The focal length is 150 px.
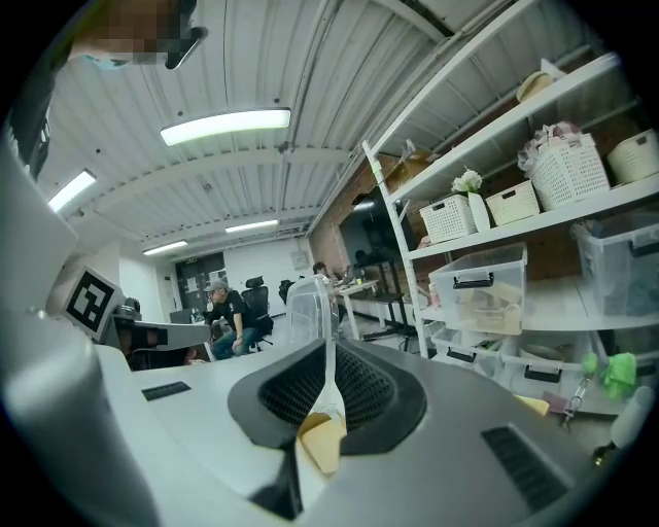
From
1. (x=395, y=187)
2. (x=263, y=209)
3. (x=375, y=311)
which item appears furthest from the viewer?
(x=263, y=209)

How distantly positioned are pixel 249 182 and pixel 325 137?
1.485 metres

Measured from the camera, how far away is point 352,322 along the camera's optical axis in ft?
6.706

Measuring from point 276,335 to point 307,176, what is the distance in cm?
322.0

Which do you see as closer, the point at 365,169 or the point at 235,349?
the point at 235,349

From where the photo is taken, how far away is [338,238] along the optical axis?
337.1 cm

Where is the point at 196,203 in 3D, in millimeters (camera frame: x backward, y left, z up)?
(-2294, 2516, 1130)

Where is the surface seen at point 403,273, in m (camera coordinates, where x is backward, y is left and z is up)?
(-1.865, -0.913, -0.123)

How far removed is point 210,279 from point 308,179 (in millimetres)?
3996

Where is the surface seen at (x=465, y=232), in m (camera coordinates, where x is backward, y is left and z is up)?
(-0.649, -0.695, 0.162)

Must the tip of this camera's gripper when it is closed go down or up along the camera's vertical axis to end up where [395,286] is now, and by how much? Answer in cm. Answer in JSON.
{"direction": "down", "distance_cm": 20.0}

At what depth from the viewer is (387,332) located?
178.5cm

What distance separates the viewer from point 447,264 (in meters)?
1.240

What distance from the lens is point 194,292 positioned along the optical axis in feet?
12.611

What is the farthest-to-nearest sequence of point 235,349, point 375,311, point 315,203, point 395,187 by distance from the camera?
point 315,203 → point 375,311 → point 235,349 → point 395,187

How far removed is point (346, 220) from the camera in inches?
80.42

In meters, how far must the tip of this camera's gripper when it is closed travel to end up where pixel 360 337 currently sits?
2.272

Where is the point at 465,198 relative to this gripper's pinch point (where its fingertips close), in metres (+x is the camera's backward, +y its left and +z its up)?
(-0.573, -0.767, 0.421)

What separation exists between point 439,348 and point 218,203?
3.808 meters

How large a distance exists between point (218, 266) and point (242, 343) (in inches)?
147.49

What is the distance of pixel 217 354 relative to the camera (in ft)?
4.876

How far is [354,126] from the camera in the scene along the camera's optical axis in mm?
1771

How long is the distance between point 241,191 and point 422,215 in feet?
9.780

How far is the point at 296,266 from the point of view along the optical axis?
4.872 m

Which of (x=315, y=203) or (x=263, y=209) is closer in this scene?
(x=263, y=209)

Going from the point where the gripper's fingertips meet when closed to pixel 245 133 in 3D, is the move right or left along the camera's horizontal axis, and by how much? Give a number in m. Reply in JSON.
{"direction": "left", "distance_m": 1.021}

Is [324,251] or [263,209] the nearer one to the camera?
[263,209]
